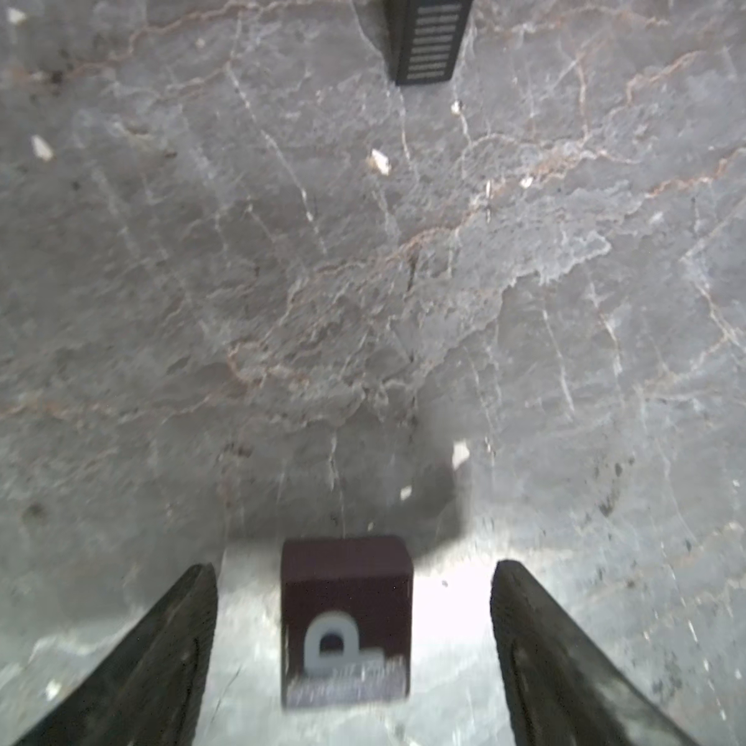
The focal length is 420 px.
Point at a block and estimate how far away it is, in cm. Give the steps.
Pixel: (345, 579)
Endpoints: (281, 623), (411, 621)
Apparent size = sqrt((411 - 281)^2 + (623 - 621)^2) = 130 px
True size: about 2.8 cm
Distance from the camera = focal length * true size / apparent size = 420 * 2.8 / 130 = 9.0 cm
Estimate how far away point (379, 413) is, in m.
0.102
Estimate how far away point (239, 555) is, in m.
0.101
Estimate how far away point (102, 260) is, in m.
0.091
